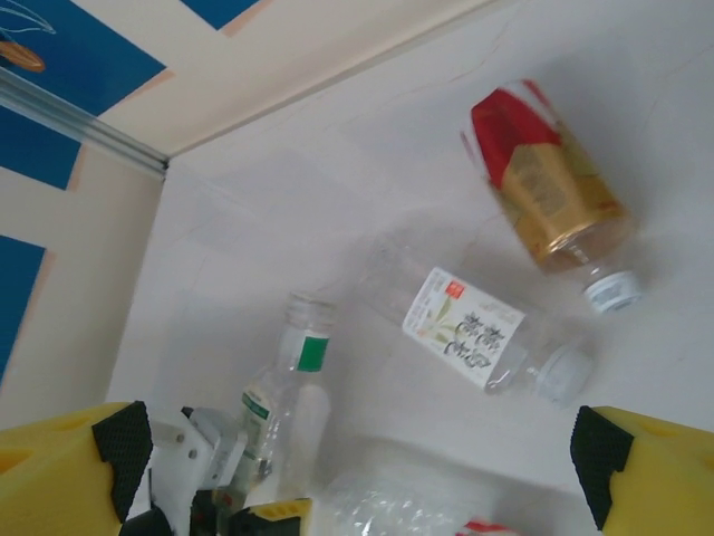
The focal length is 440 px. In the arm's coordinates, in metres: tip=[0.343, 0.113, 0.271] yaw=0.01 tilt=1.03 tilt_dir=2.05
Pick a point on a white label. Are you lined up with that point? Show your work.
White label: pixel (466, 326)
Spot straight below the gripper: (594, 445)
Gap right in the image ≈ -0.059 m
Gap up in the image ≈ 0.079 m
Image right, in the arm's axes = (cos(yaw), sin(yaw)) = (cos(0.01), sin(0.01)) = (1.000, 0.010)
Image up, in the arm's axes = (-sin(yaw), cos(yaw)) = (-0.010, 1.000)
Move = gap right × image right + gap up × image up = -0.059 × (1.000, 0.010) + 0.079 × (-0.010, 1.000) = (-0.060, 0.078) m
Goal = tip + move = (0.343, 0.113) + (-0.060, 0.078) = (0.283, 0.191) m
Distance to move = √((-0.060)² + 0.078²) = 0.098 m
Lined up (within 0.02 m)? 0.098 ≥ 0.02, so no
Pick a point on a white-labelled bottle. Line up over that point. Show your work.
White-labelled bottle: pixel (405, 284)
Spot straight below the gripper: (594, 445)
Gap right in the image ≈ -0.137 m
Gap up in the image ≈ 0.142 m
Image right, in the arm's axes = (cos(yaw), sin(yaw)) = (cos(0.01), sin(0.01)) = (1.000, 0.010)
Image up, in the arm's axes = (-sin(yaw), cos(yaw)) = (-0.010, 1.000)
Move = gap right × image right + gap up × image up = -0.137 × (1.000, 0.010) + 0.142 × (-0.010, 1.000) = (-0.138, 0.141) m
Goal = tip + move = (0.343, 0.113) + (-0.138, 0.141) = (0.205, 0.254) m
Distance to move = √((-0.138)² + 0.141²) = 0.197 m
Lined up before the move (within 0.02 m)? 0.197 ≥ 0.02, so no
